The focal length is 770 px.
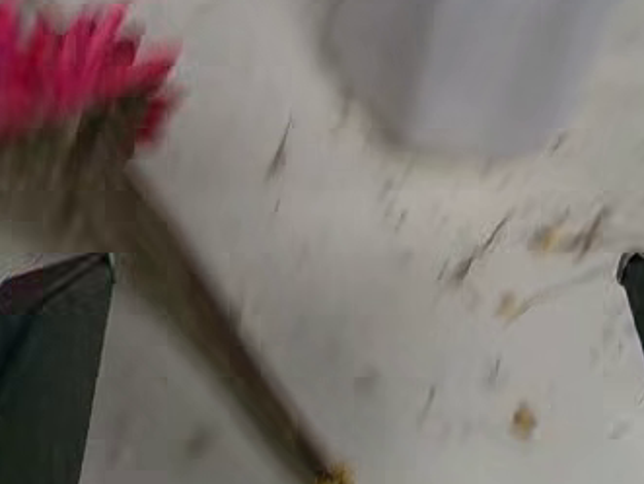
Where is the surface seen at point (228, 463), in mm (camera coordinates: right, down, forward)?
(-22, 52, 180)

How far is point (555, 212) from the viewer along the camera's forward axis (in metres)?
0.22

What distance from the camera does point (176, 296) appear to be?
0.646 ft

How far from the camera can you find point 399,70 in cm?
21.2

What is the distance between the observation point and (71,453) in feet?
0.27

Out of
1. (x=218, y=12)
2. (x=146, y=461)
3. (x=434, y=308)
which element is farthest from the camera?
(x=218, y=12)

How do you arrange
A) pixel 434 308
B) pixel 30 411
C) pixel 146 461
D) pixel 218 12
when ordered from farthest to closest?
pixel 218 12
pixel 434 308
pixel 146 461
pixel 30 411

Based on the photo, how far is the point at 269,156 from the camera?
22.0 centimetres

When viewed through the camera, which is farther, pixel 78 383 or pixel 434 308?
pixel 434 308

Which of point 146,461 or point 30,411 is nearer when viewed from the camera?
point 30,411

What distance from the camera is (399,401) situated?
0.632 ft

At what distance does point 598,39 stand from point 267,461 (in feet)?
0.42

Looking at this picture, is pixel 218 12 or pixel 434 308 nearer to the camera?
pixel 434 308

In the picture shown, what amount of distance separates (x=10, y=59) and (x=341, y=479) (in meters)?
0.12

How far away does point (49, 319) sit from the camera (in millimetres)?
79

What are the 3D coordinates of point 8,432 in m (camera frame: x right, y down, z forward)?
(-0.028, 0.017, 0.067)

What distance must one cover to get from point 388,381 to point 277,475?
0.119 ft

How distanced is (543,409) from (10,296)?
15.0cm

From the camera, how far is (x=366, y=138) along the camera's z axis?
228 mm

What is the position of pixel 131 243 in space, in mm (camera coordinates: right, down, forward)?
(-50, 1, 201)

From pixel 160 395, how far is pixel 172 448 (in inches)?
0.51

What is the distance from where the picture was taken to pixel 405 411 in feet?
0.63
